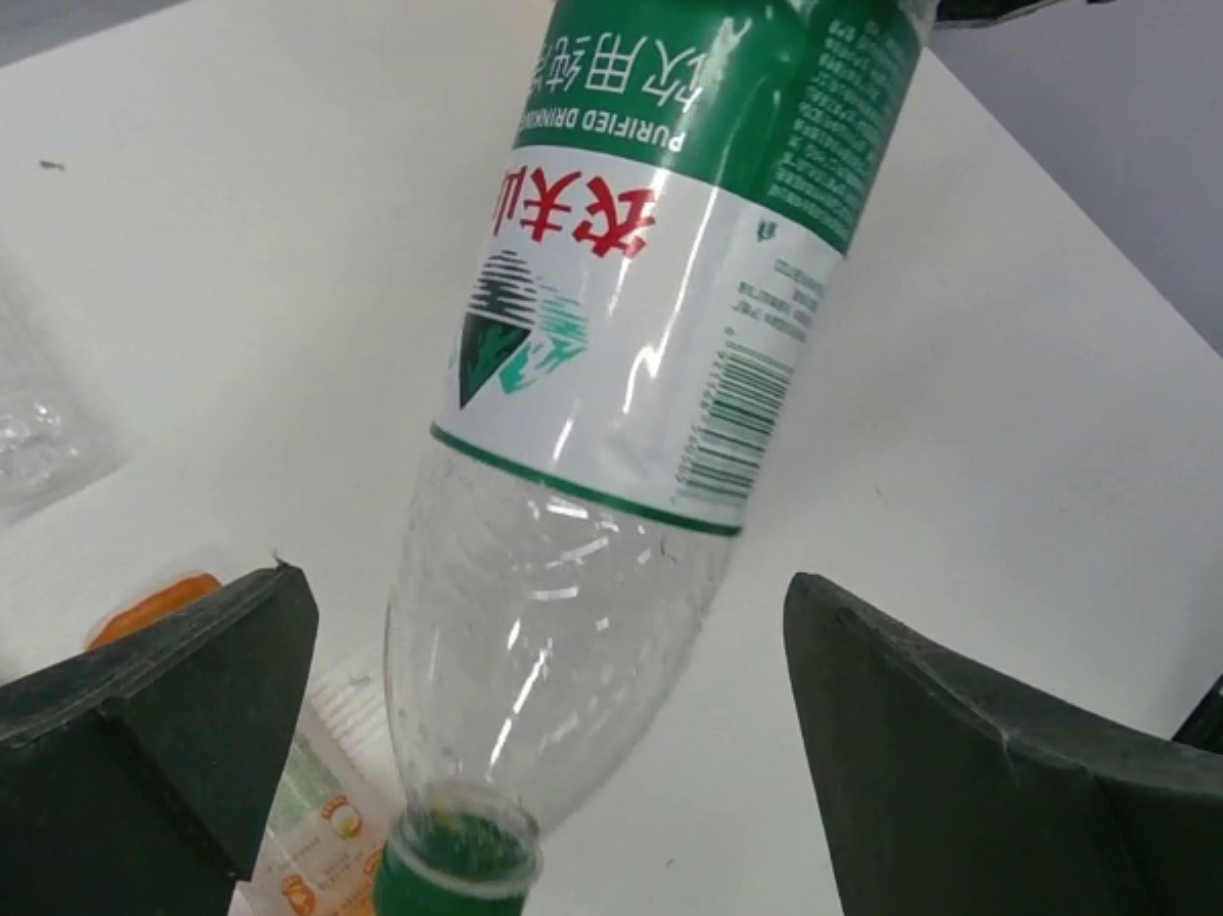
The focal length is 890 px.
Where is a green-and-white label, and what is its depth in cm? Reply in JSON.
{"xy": [708, 123], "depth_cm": 13.5}
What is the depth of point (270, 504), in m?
0.437
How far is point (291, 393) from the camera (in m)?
0.459
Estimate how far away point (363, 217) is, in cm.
50.4
